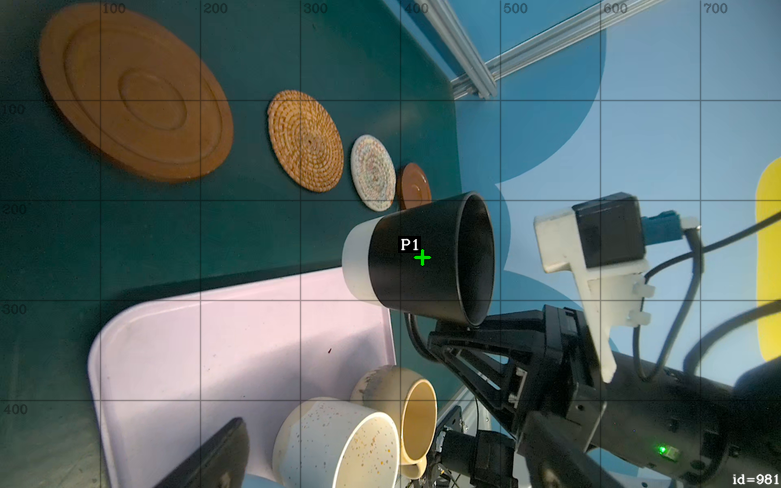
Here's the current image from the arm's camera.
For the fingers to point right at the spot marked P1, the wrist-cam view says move up.
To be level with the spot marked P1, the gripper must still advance 10.0cm.
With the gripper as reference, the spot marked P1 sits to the right.
